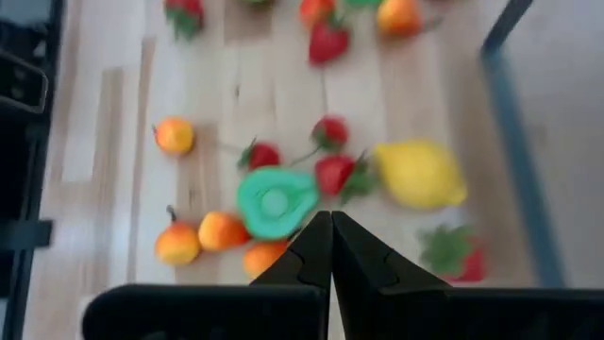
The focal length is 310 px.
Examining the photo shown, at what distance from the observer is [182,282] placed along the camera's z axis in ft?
0.781

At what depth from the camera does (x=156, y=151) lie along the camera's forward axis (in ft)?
0.881

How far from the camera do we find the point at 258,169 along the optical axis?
230 millimetres

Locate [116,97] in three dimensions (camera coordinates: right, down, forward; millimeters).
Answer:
(-177, -71, 290)

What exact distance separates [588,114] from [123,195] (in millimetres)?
360

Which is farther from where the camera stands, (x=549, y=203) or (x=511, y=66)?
(x=511, y=66)

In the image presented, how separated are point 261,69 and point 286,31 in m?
0.041

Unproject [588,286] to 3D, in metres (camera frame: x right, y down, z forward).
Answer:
(0.175, 0.070, 0.188)

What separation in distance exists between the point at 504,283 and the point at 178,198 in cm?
24.5

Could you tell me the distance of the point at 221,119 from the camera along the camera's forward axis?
0.263 meters

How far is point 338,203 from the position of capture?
228mm

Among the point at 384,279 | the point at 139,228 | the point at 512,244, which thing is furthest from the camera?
the point at 139,228

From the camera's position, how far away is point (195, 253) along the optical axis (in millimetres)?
228

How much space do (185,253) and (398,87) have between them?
8.02 inches

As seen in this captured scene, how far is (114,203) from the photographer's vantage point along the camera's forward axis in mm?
266

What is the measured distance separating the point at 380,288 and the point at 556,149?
221mm

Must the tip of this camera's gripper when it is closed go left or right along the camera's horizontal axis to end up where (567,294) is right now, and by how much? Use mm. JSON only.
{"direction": "right", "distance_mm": 20}

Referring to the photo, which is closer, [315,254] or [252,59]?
[315,254]

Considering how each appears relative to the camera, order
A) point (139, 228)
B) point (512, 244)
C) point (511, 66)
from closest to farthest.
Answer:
point (512, 244) < point (511, 66) < point (139, 228)

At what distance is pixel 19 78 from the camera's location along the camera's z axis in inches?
10.89

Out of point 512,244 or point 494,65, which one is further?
point 494,65

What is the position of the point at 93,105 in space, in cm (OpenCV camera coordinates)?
(-20.1, -6.4, 29.4)

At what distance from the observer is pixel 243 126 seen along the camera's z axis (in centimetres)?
25.7

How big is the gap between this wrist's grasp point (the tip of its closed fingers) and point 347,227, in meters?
0.021

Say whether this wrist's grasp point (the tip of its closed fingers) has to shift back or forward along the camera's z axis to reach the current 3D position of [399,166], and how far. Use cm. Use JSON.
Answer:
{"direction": "forward", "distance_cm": 8.7}

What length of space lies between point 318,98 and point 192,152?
0.115 m

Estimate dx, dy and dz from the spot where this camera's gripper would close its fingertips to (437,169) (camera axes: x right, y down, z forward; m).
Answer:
(0.071, -0.020, 0.077)
